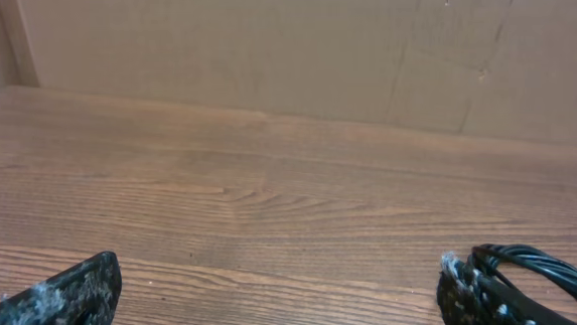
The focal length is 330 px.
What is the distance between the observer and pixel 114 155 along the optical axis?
0.443 meters

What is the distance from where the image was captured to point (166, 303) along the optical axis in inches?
10.43

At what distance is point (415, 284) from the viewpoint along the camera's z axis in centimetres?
30.7

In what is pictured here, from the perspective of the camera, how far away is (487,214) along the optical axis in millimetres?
409

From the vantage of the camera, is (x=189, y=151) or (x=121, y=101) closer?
(x=189, y=151)

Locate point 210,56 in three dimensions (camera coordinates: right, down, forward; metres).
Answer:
(-0.135, -0.184, 0.564)

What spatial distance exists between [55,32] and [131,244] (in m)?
0.463

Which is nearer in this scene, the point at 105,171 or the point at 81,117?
the point at 105,171

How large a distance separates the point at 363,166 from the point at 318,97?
17.8cm

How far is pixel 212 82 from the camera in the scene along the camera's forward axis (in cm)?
58.6

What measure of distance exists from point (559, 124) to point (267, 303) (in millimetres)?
643

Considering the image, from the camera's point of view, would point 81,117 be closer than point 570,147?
Yes

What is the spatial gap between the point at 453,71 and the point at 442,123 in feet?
0.313

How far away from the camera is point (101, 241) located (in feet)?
1.024

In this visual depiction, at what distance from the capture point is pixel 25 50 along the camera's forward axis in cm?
57.2

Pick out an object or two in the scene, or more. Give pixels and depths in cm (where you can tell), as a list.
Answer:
- brown cardboard wall (293, 44): 55.0 cm
- cables (551, 267)

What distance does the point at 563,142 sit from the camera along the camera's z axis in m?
0.622

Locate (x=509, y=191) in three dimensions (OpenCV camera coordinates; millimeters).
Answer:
(309, 41, 460)
